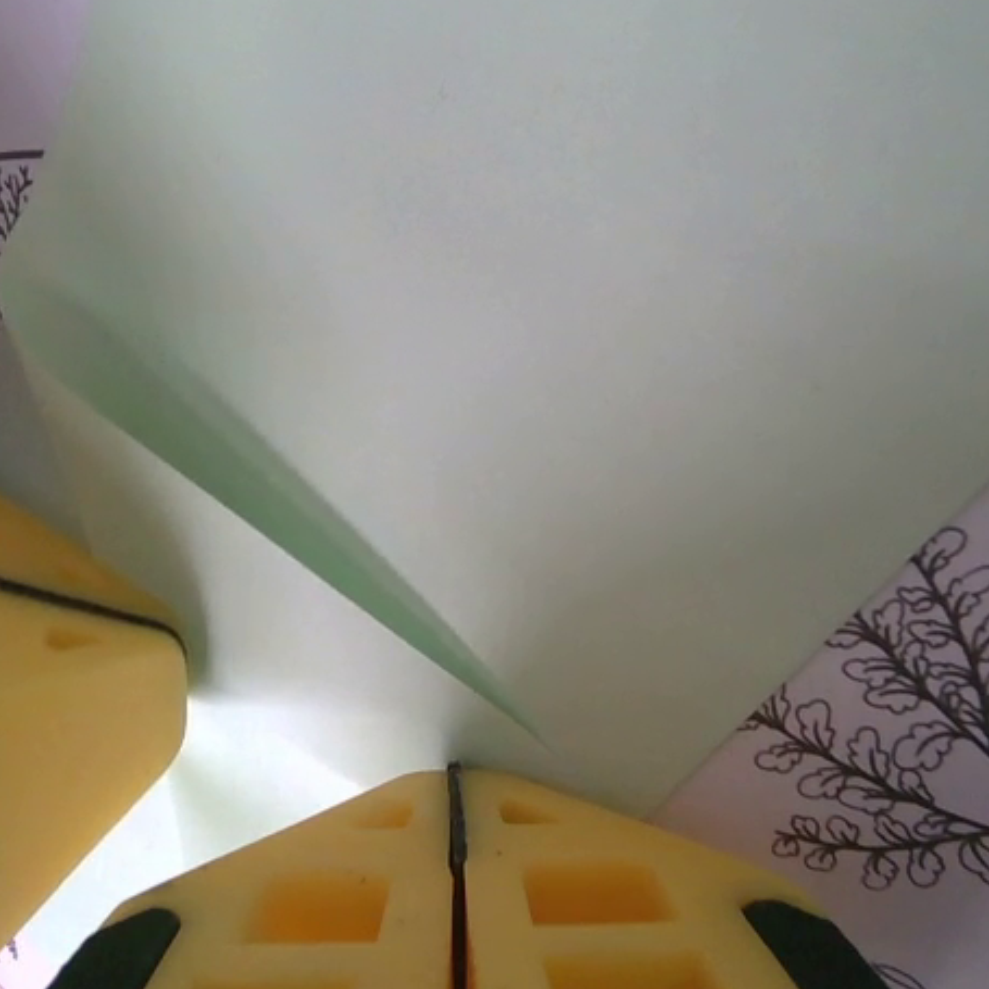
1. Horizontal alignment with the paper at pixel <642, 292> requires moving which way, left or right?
right
